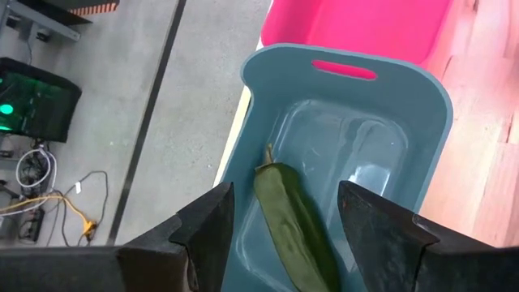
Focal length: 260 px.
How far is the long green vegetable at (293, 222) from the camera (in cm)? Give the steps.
Real size ≈ 4.4 cm
Edge pixels: (269, 231), (318, 213)
Size in the image = √((318 - 269)² + (231 - 213)²) = 52 px
Depth = focal length · real size / size in the image = 260 · 4.4 / 52 = 22.0 cm
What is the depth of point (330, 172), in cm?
23.4
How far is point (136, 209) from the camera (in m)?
1.523
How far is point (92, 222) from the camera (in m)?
1.671
